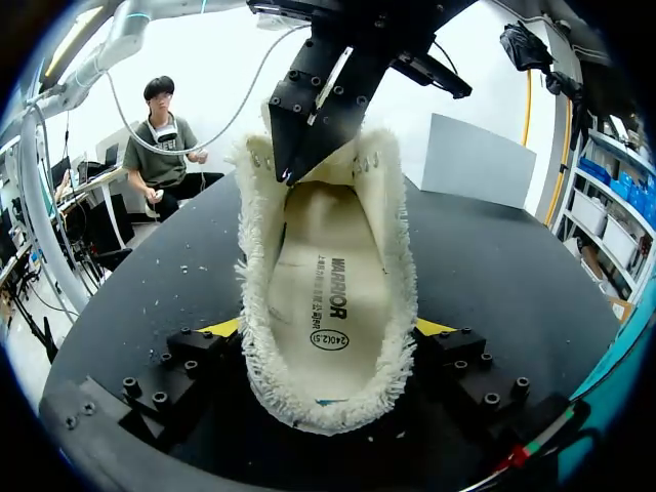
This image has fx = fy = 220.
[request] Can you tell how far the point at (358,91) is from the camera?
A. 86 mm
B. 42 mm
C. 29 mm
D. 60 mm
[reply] A
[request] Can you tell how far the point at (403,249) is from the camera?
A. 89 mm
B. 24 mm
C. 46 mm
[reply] A
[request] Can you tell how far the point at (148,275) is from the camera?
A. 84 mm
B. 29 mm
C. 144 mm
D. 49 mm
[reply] C
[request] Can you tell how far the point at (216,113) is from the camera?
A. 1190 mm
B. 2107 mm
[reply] A
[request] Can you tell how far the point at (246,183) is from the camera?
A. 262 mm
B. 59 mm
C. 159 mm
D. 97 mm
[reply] D
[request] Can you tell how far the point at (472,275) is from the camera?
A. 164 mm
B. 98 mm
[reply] A
